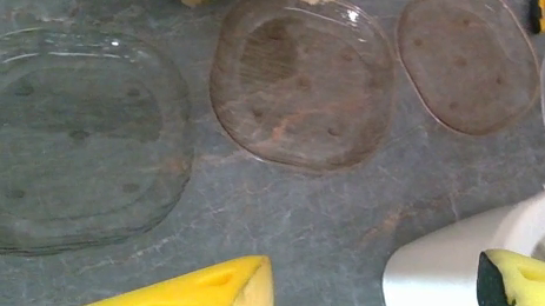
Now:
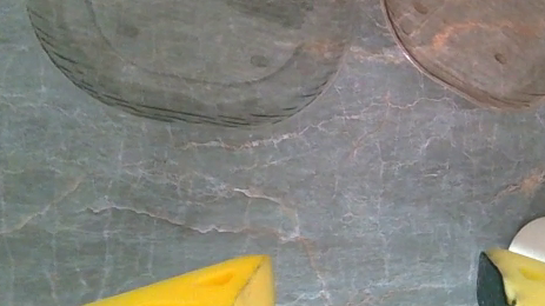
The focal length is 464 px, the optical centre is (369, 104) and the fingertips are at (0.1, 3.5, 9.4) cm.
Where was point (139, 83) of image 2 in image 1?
[31, 231]
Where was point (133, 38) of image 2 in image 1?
[21, 198]
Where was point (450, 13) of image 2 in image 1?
[282, 109]
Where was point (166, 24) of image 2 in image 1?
[47, 180]
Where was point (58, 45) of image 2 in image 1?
out of view
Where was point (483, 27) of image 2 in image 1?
[313, 112]
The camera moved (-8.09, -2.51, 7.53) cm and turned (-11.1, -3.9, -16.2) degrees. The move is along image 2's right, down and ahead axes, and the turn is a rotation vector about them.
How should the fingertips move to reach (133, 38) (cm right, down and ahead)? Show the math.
Match in image 1: (21, 198)
Lens distortion: small
With the camera's turn undone = (21, 198) rotated by (11.1, 3.9, 16.2) degrees = (68, 15)
Disparity in x = 68 - 133 = -65 px
Pixels from centre = 68 - 369 = -301 px
Depth = (focal length * move right - pixels from centre * move ahead) / disparity = (464 * (-8.09) - (-301) * 7.53) / (-65) = (-3753.76 - (-2266.53)) / (-65) = -1487.23 / (-65) = 22.9 cm
Right of the camera = (x - centre x) * depth / focal length = (133 - 369) * 22.9 / 464 = -11.6 cm
Down from the camera = (y - centre y) * depth / focal length = (38 - 104) * 22.9 / 464 = -3.3 cm
Offset = (right, down, depth) - fingertips = (-11.6, -3.3, 22.9) - (0.1, 3.5, 9.4) = (-11.7, -6.8, 13.5) cm
Is that point where the fingertips would close? no
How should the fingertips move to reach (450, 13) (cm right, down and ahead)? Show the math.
Match in image 1: (282, 109)
Lens distortion: small
With the camera's turn undone = (282, 109) rotated by (11.1, 3.9, 16.2) degrees = (327, -1)
Disparity in x = 327 - 450 = -123 px
Pixels from centre = 327 - 369 = -42 px
Depth = (focal length * move right - pixels from centre * move ahead) / disparity = (464 * (-8.09) - (-42) * 7.53) / (-123) = (-3753.76 - (-316.26)) / (-123) = -3437.5 / (-123) = 27.9 cm
Right of the camera = (x - centre x) * depth / focal length = (450 - 369) * 27.9 / 464 = 4.9 cm
Down from the camera = (y - centre y) * depth / focal length = (13 - 104) * 27.9 / 464 = -5.5 cm
Offset = (right, down, depth) - fingertips = (4.9, -5.5, 27.9) - (0.1, 3.5, 9.4) = (4.8, -9.0, 18.5) cm
Is that point where the fingertips would close? no
